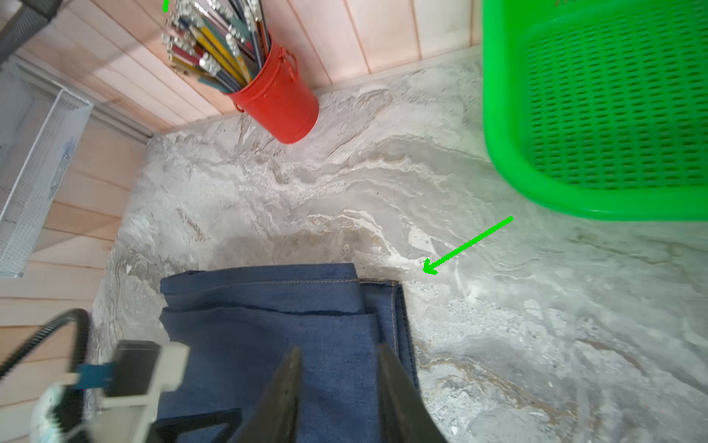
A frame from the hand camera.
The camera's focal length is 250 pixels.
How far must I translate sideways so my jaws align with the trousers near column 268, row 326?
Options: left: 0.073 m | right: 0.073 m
left: 0.073 m
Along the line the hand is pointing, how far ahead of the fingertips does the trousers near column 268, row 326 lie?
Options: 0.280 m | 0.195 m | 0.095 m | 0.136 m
0.136 m
